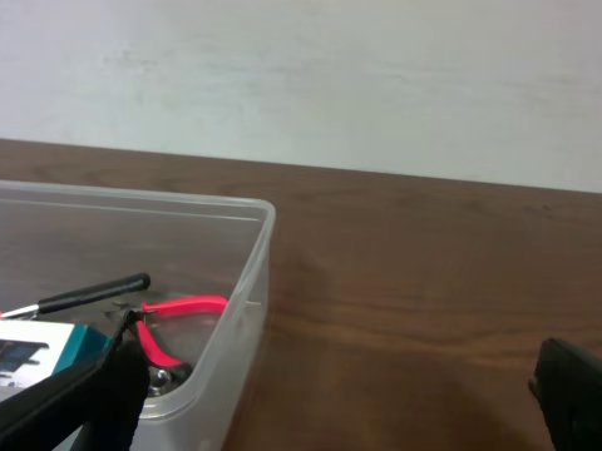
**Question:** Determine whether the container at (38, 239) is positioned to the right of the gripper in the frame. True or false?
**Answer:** False

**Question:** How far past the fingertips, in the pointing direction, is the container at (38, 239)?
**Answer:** Close to 9.5 inches.

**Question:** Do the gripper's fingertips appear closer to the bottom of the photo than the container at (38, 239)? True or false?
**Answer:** True.

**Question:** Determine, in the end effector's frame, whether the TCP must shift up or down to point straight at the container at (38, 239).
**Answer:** You'd move down.

